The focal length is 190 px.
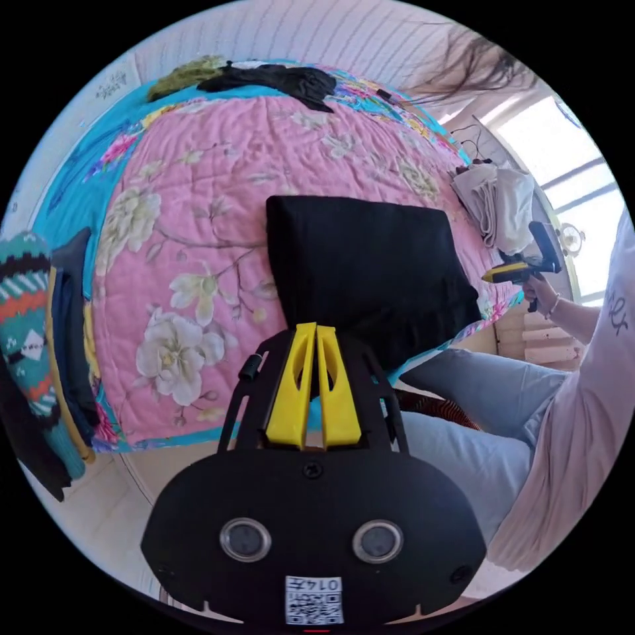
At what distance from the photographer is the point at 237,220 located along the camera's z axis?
0.862 feet

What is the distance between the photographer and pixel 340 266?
0.308m

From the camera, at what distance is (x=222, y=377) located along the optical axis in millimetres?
241

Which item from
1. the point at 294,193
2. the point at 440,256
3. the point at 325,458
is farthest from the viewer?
the point at 440,256

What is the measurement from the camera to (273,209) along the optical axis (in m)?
0.271

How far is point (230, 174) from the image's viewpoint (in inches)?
10.64

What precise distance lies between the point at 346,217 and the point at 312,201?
0.071m

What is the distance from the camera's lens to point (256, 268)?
0.882 feet

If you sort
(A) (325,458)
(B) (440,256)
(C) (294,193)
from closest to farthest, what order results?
(A) (325,458) < (C) (294,193) < (B) (440,256)

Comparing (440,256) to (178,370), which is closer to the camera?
(178,370)

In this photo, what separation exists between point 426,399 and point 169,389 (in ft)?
2.219

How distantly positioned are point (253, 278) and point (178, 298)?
4.60 inches

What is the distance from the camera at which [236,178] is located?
0.272m

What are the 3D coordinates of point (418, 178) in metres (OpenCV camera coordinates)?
(0.339, -0.501, 0.470)

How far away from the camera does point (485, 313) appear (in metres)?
0.508

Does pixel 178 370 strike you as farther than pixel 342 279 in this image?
No

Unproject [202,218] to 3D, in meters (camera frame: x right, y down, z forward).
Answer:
(-0.198, -0.176, 0.246)

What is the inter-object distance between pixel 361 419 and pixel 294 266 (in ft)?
0.837

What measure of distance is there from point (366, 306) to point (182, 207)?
380 mm

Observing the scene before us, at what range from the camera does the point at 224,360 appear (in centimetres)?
24.2

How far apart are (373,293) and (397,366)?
0.499 ft

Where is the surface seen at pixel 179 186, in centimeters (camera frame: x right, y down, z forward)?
(-27.3, -26.8, 23.8)

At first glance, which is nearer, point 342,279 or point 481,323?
point 342,279
